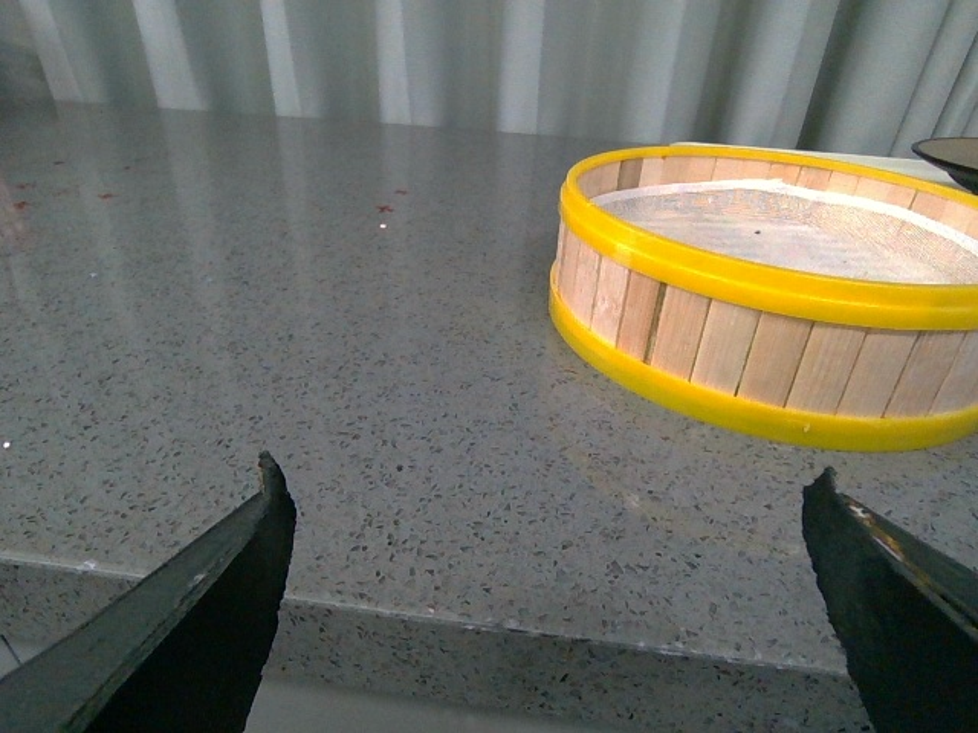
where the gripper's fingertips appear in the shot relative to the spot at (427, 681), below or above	above
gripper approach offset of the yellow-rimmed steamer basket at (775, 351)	12 cm
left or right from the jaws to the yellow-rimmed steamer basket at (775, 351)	right
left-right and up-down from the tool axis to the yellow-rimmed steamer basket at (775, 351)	9 cm to the right; 3 cm down
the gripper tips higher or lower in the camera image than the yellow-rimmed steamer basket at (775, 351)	lower
